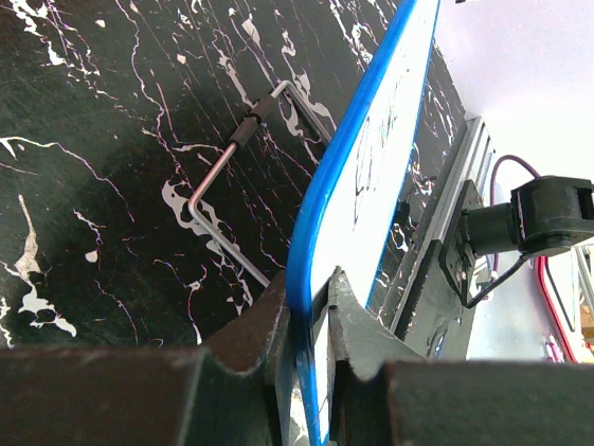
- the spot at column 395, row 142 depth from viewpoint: 220 mm.
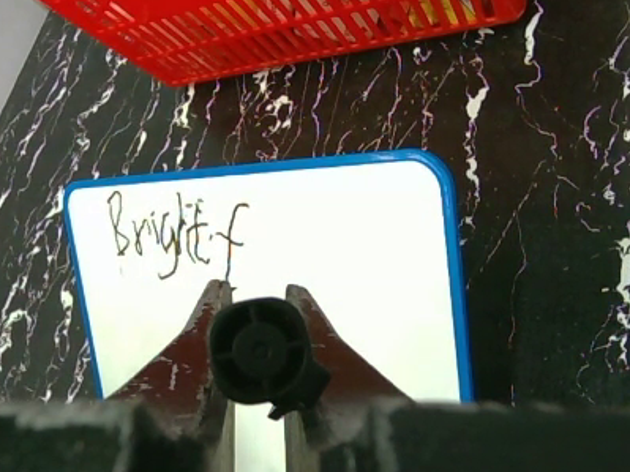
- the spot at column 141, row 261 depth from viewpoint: 411 mm.
